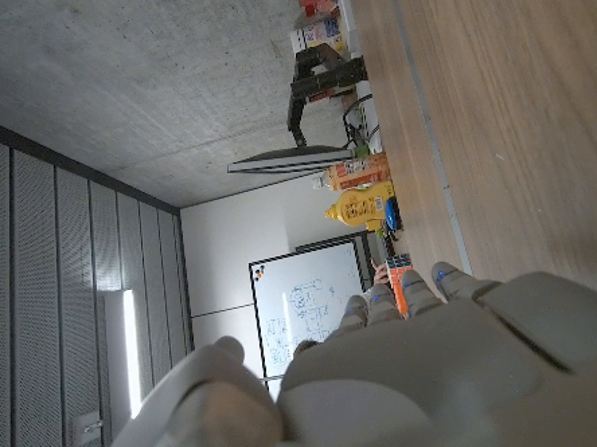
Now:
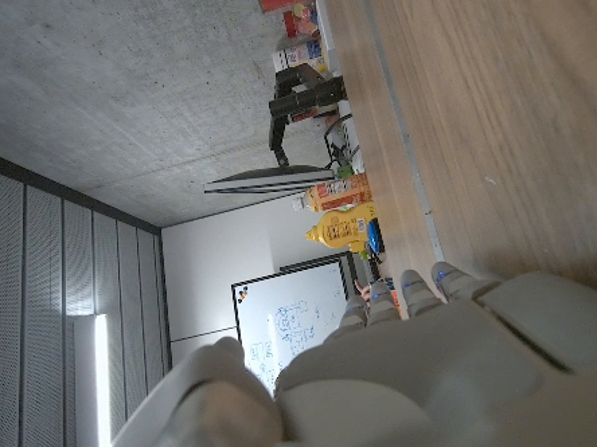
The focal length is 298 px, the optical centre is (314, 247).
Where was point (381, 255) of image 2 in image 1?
[398, 233]
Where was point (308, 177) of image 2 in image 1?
[327, 157]
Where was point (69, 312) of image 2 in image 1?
[99, 288]
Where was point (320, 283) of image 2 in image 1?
[334, 264]
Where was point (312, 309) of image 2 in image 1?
[326, 288]
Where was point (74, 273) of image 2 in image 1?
[102, 253]
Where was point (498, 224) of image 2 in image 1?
[505, 193]
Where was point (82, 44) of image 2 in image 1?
[107, 28]
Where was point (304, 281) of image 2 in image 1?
[319, 260]
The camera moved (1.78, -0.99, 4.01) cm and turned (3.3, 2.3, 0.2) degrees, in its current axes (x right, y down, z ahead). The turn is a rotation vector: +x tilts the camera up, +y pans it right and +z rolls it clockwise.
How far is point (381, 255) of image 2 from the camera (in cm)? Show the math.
In image 1: (398, 233)
Lens distortion: small
Without the rotation = (398, 233) rotated by (-3.3, -2.3, -0.2) degrees = (385, 250)
Parallax in y = 250 - 255 = -5 px, too small to triangulate
Depth by eye: about 80.1 cm
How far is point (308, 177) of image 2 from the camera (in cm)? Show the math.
In image 1: (327, 157)
Lens distortion: small, but non-square pixels can throw off triangulation
Depth by eye: about 80.9 cm
